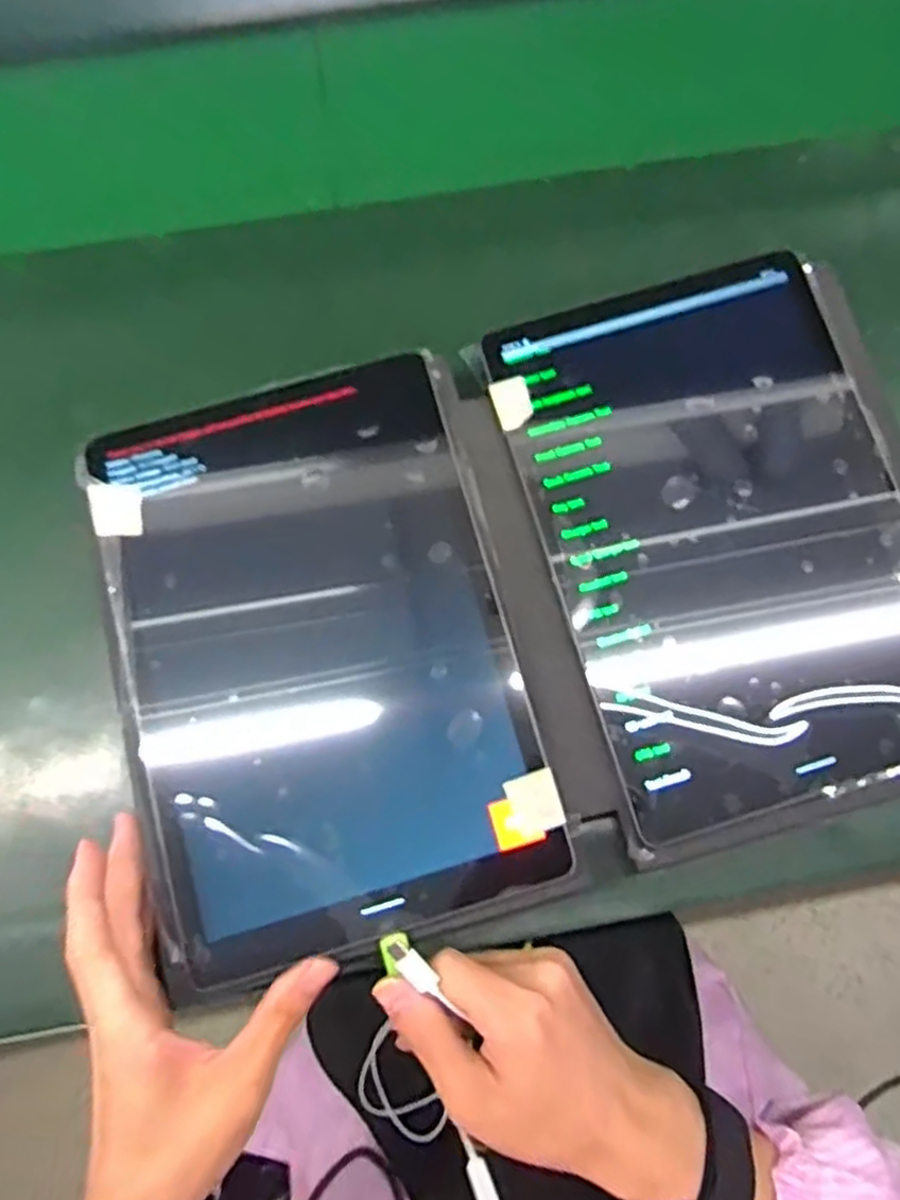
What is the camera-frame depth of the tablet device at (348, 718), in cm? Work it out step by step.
Edge pixels: (327, 374), (461, 945)
Real size parallel to the image plane: about 26.4 cm
Apparent size = sqrt((461 - 327)^2 + (945 - 374)^2) = 587 px
Focal length: about 770 px
Distance = focal length * real size / apparent size = 770 * 26.4 / 587 = 34.6 cm
